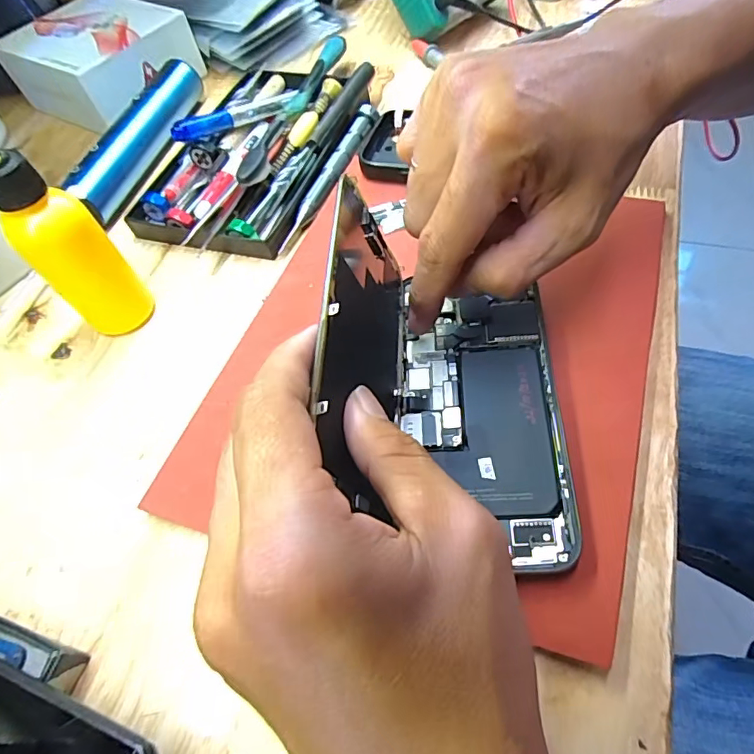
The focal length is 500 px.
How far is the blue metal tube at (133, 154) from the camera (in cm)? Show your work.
Edges: (197, 72), (84, 204)
Real span ~ 11.7 cm
Apparent span = sqrt((197 - 84)**2 + (204 - 72)**2) = 174 px
Distance = focal length * real span / apparent span = 500 * 11.7 / 174 = 33.6 cm
